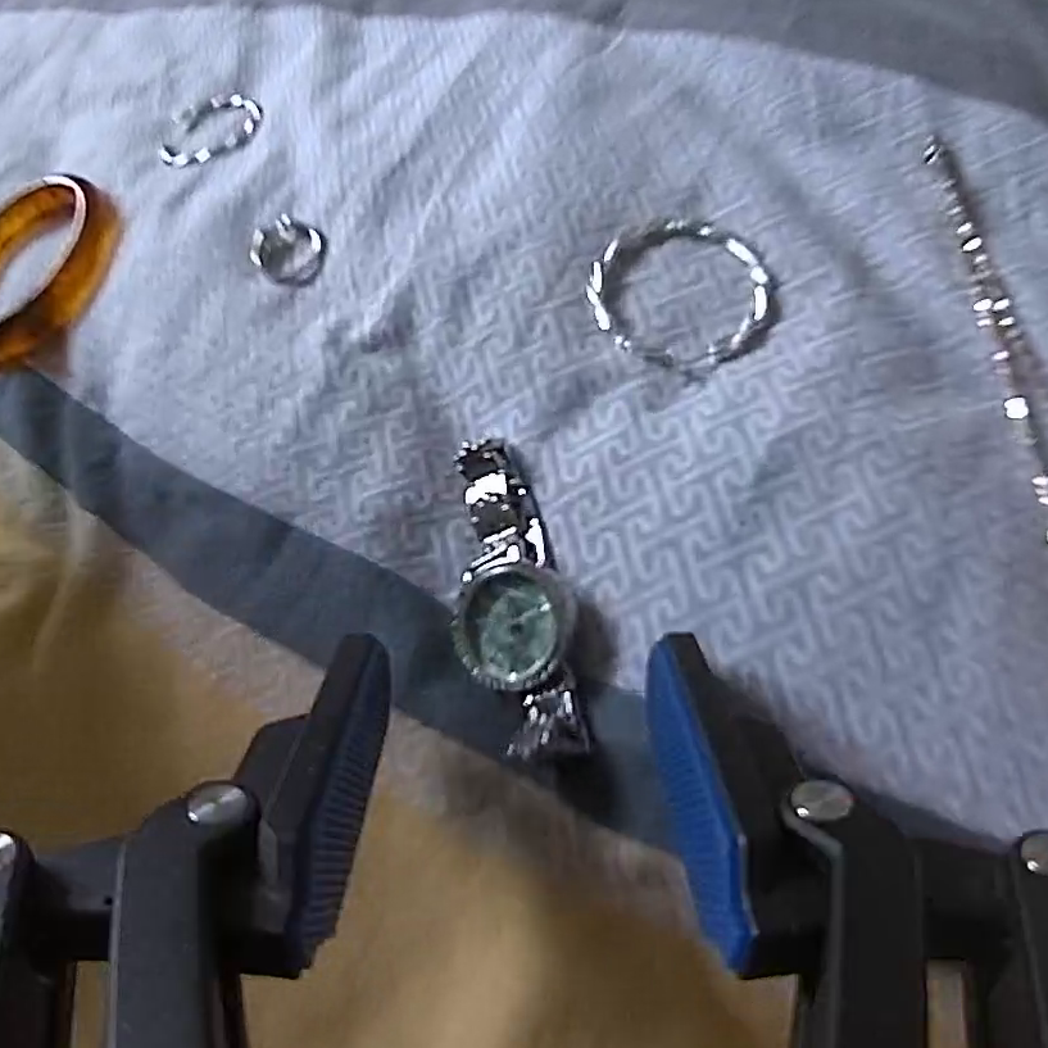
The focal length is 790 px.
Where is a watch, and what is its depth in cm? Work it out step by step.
Position in the image: (512, 624)
Opposite edges: (455, 607), (572, 594)
Size in the image = sqrt((572 - 455)^2 + (607 - 594)^2) = 118 px
Real size: about 2.1 cm
Distance = focal length * real size / size in the image = 790 * 2.1 / 118 = 14.1 cm
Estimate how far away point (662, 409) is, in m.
0.153
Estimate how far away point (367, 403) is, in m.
0.169
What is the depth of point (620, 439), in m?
0.151
